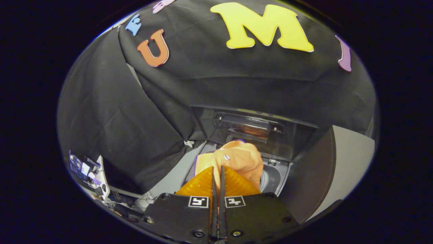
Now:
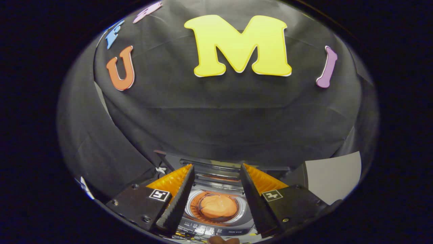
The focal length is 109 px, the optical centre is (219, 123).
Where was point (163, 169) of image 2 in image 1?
[192, 143]
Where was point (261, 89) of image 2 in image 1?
[289, 62]
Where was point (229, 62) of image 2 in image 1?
[257, 37]
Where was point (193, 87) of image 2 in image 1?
[226, 59]
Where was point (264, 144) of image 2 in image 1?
[293, 119]
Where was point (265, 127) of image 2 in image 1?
[294, 100]
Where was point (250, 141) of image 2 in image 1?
[280, 113]
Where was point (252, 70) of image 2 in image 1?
[278, 45]
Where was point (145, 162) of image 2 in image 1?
[175, 135]
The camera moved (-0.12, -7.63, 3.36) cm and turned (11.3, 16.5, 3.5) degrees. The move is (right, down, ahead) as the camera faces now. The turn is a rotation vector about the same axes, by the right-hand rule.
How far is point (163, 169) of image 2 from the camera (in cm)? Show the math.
Match in image 1: (192, 143)
Lens distortion: too large to triangulate
Depth by eye ≈ 107.3 cm
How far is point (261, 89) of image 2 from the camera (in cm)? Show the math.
Match in image 1: (289, 62)
Lens distortion: too large to triangulate
Depth by eye ≈ 38.6 cm
